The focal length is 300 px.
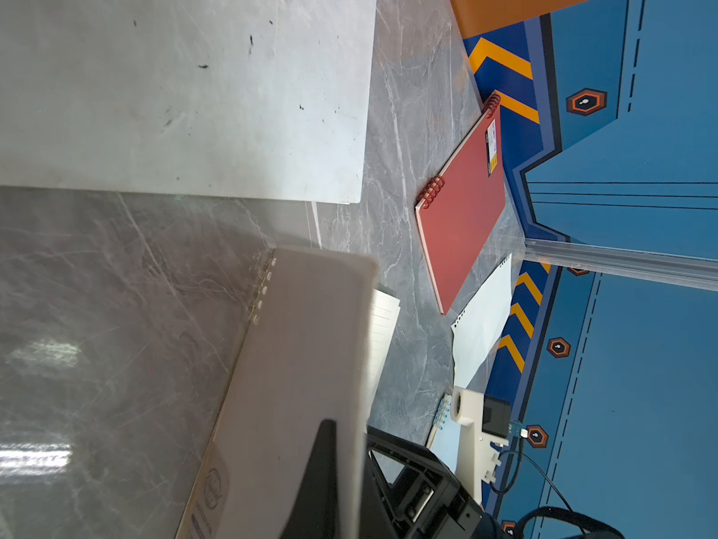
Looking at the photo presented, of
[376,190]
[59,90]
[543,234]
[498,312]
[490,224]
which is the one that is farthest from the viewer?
[543,234]

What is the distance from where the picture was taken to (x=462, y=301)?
1.678ft

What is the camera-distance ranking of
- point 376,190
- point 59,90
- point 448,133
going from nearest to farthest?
1. point 59,90
2. point 376,190
3. point 448,133

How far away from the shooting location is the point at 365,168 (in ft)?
0.89

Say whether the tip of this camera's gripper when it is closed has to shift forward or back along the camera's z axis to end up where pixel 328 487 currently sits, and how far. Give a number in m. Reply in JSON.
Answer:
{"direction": "back", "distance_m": 0.028}

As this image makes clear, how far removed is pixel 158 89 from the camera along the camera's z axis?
13.6cm

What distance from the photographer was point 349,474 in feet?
0.24

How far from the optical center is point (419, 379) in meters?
0.44

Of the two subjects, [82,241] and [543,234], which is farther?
[543,234]

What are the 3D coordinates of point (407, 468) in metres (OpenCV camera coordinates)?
(0.043, 0.172, 0.284)

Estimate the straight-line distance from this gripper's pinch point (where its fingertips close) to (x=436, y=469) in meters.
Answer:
0.22

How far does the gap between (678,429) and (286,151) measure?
0.84 meters

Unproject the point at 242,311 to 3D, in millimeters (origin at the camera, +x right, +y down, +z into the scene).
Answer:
(-80, 27, 200)

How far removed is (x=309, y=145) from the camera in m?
0.21

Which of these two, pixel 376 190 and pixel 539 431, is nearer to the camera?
pixel 376 190

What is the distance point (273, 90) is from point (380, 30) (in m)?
0.14

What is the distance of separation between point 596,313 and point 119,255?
88.8cm

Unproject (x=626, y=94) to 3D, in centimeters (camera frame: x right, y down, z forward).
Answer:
(33.2, -20.4, 39.8)

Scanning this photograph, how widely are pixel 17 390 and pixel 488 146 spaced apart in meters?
0.53

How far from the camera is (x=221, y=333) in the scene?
7.50 inches

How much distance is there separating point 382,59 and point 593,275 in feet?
2.46

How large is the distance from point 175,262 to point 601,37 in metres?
0.47

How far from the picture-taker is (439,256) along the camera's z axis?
0.41 meters

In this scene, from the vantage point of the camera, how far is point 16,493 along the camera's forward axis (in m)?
0.13

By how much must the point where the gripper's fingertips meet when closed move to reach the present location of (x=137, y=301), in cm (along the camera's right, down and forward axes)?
(-11.0, -3.3, 5.5)

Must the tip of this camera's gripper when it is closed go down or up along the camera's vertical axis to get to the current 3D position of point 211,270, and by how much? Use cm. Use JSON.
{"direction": "up", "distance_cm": 4.9}

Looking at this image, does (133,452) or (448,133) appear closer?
(133,452)
